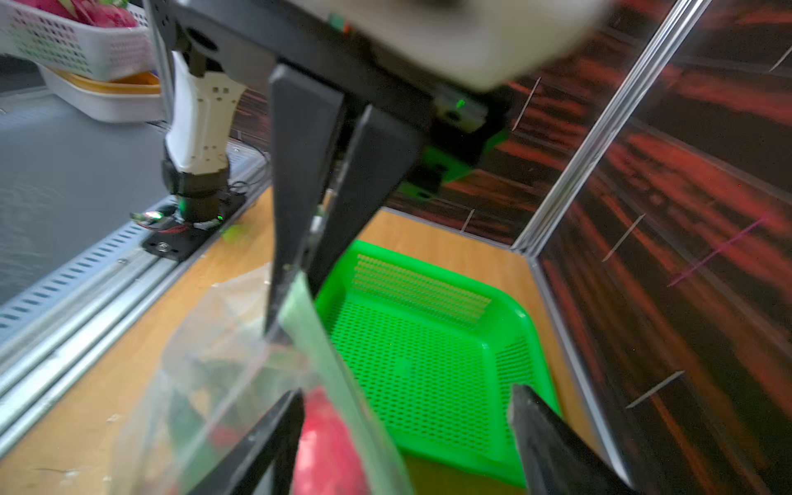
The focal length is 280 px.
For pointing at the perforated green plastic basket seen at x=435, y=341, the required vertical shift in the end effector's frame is down.
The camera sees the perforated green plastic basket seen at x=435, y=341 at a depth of 49.3 centimeters.
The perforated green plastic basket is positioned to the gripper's right.
